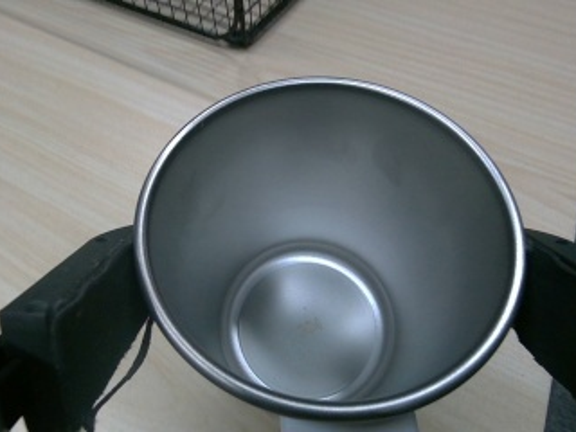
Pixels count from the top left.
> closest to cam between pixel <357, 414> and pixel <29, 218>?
pixel <357, 414>
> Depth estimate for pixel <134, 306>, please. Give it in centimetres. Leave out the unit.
8.1
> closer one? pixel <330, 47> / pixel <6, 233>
pixel <6, 233>
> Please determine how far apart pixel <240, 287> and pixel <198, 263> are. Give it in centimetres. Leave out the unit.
2.5
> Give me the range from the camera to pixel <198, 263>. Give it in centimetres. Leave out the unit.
10.6
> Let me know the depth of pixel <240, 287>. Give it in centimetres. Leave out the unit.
12.7
